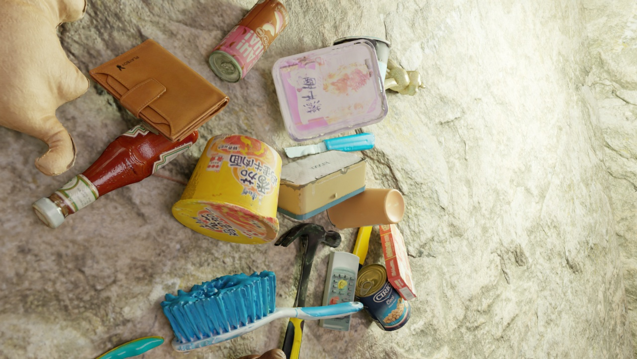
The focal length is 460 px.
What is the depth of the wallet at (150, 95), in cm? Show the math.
Opposite edges: (89, 71), (228, 101)
Real span across the line of sight ≈ 17.5 cm
Span in pixels = √((228 − 89)² + (101 − 71)²) = 142 px
Distance from the camera = focal length × real span ÷ span in pixels = 460 × 17.5 ÷ 142 = 56.7 cm
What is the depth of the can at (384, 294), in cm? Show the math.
Opposite edges: (361, 268), (400, 327)
Real span across the line of sight ≈ 13.2 cm
Span in pixels = √((400 − 361)² + (327 − 268)²) = 71 px
Distance from the camera = focal length × real span ÷ span in pixels = 460 × 13.2 ÷ 71 = 85.5 cm
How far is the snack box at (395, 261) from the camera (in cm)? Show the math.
Opposite edges: (389, 224), (405, 299)
Real span across the line of sight ≈ 14.6 cm
Span in pixels = √((405 − 389)² + (299 − 224)²) = 77 px
Distance from the camera = focal length × real span ÷ span in pixels = 460 × 14.6 ÷ 77 = 87.2 cm
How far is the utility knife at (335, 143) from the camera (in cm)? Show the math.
Opposite edges: (284, 151), (375, 140)
Real span across the line of sight ≈ 16.6 cm
Span in pixels = √((375 − 284)² + (151 − 140)²) = 92 px
Distance from the camera = focal length × real span ÷ span in pixels = 460 × 16.6 ÷ 92 = 83.0 cm
